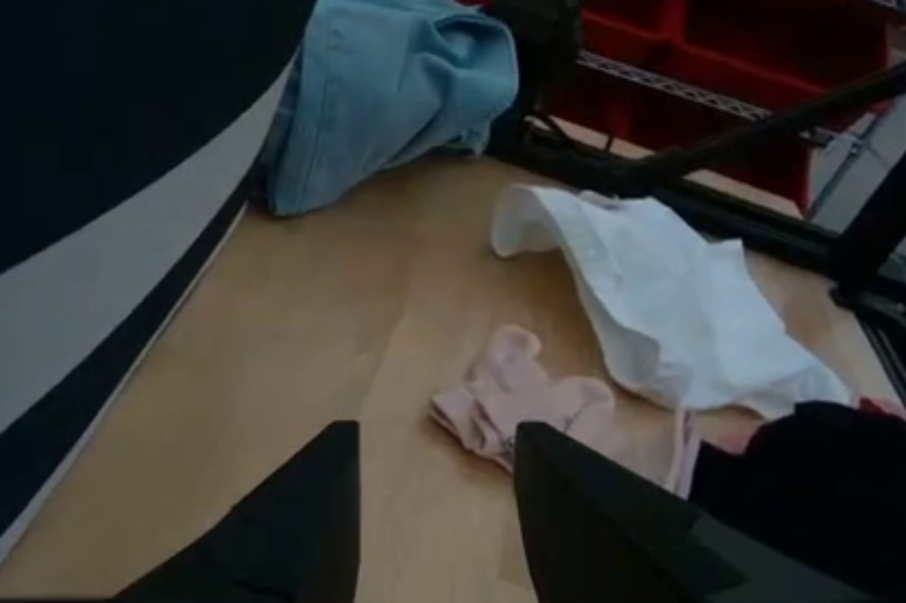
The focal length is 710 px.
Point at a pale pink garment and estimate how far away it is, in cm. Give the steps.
Pixel: (510, 392)
Endpoints: (467, 374), (685, 488)
Size in pixels = sqrt((685 - 467)^2 + (488 - 374)^2) = 246 px
Actual size ≈ 13.7 cm
Distance from the camera = focal length * actual size / size in pixels = 710 * 13.7 / 246 = 39.5 cm
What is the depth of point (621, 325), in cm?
46.7
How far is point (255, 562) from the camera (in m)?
0.06
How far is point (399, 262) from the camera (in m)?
0.51
